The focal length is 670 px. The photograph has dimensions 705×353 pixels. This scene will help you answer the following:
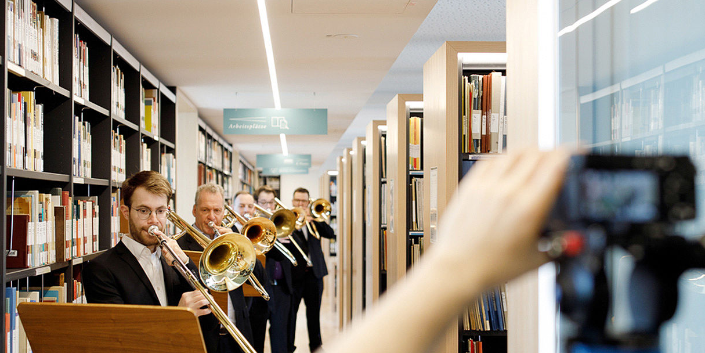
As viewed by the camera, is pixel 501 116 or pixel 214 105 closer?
pixel 501 116

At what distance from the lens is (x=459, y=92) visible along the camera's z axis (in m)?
3.34

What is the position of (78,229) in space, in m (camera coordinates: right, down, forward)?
(-1.48, 0.29, 3.78)

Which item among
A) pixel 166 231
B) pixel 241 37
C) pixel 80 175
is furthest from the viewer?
pixel 241 37

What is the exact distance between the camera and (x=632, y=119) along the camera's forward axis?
4.45 ft

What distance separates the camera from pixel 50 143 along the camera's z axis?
3657 mm

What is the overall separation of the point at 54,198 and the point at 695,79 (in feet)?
10.1

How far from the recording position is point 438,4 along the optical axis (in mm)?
5279

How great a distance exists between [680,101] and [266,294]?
126 inches

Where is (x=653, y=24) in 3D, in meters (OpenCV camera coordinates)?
(0.59, -0.30, 1.30)

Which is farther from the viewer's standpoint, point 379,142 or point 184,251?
point 379,142

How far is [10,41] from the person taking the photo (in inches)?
114

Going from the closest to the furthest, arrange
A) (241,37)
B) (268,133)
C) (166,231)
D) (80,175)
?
(166,231) < (80,175) < (241,37) < (268,133)

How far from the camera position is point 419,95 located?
4.73 metres

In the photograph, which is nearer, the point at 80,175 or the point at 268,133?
the point at 80,175

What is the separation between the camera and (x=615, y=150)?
1.41m

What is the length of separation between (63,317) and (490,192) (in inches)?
84.9

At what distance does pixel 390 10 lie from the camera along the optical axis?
4.00 metres

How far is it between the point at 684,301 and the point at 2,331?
2.52 meters

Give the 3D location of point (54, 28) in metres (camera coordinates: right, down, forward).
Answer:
(-1.49, -0.74, 3.55)

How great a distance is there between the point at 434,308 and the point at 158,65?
5426 millimetres

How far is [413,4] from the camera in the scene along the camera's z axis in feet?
12.7

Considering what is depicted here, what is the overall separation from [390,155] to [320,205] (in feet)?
8.01
